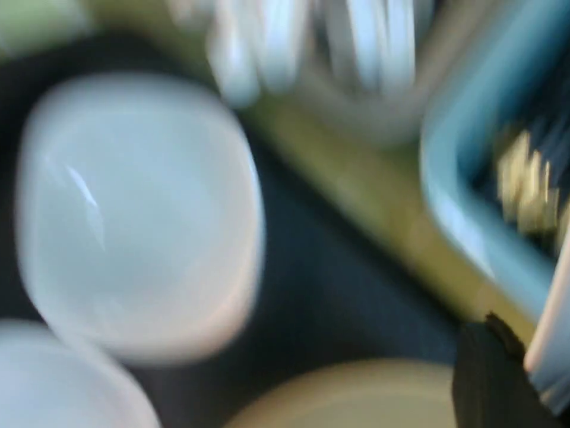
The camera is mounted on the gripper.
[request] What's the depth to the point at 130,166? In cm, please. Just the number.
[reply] 31.6
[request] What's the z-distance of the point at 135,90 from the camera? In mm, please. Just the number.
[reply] 333
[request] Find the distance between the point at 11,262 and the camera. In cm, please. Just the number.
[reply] 33.9
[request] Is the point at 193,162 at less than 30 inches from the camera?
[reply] yes
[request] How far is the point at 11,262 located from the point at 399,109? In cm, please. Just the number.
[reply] 25.1
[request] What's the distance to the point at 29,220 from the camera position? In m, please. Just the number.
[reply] 0.321
